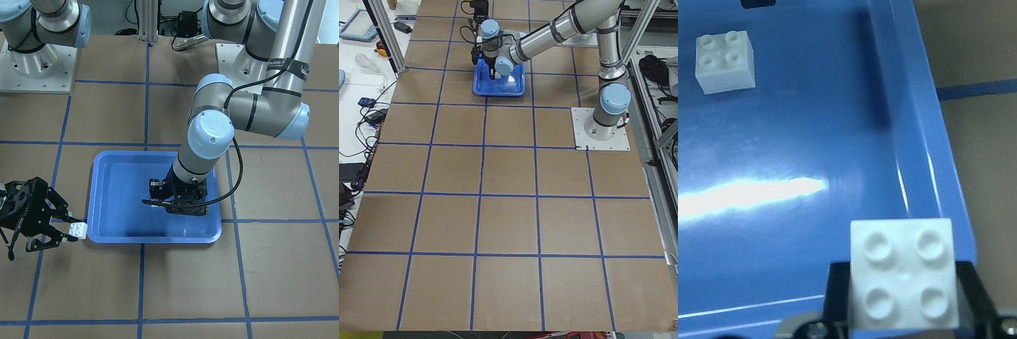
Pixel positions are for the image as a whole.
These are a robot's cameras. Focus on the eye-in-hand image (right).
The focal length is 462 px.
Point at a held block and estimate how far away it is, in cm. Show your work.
Position in the image: (903, 274)
Opposite edges: (901, 220), (904, 329)
Size in the image = √((904 − 901)² + (329 − 220)²) = 109 px
Real size ≈ 3.1 cm
Depth = focal length × real size / size in the image = 462 × 3.1 / 109 = 13.1 cm
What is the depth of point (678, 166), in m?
0.269
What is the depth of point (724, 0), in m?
0.336
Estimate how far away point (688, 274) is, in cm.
23.7
